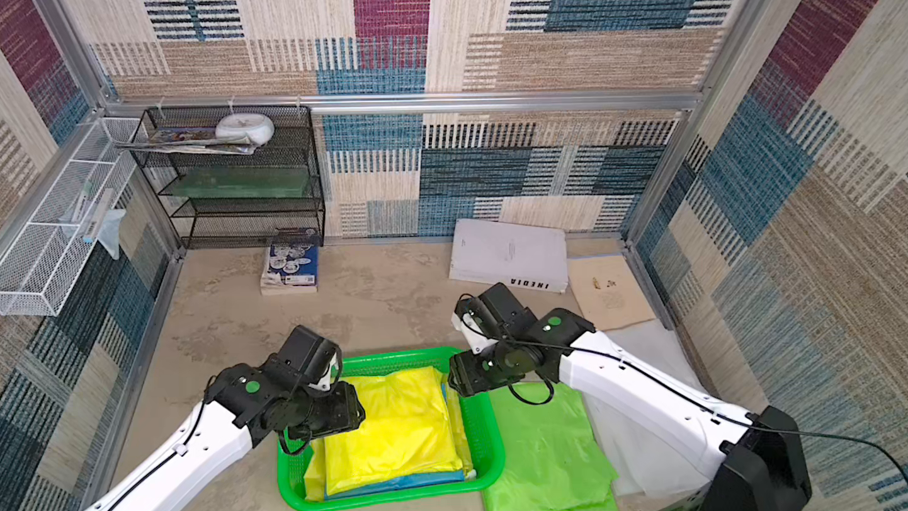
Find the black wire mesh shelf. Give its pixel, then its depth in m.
(245, 172), 1.085 m
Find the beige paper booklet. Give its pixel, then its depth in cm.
(606, 290), 111.3 cm
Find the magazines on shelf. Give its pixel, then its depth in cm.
(198, 139), 94.5 cm
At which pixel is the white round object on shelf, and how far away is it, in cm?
(259, 128), 90.2 cm
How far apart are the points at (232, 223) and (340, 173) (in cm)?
31.6
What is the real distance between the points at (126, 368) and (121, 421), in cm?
11.5
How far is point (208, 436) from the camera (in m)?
0.482
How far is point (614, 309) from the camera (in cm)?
108.7
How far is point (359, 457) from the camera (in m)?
0.806
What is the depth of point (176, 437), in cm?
48.2
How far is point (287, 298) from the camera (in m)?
1.121
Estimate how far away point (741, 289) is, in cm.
89.8
